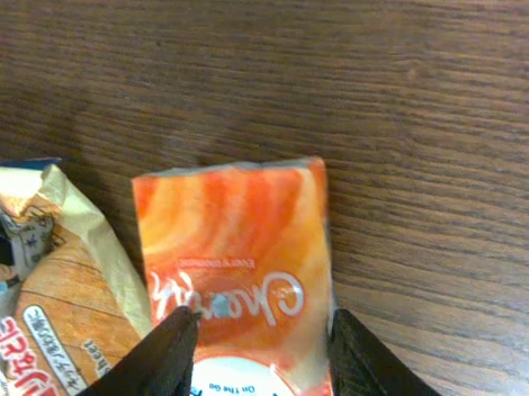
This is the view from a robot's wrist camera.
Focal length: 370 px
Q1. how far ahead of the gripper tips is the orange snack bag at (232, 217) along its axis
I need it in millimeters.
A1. 9 millimeters

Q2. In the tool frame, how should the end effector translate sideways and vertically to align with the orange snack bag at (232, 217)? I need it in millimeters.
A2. left 7 millimeters / up 27 millimeters

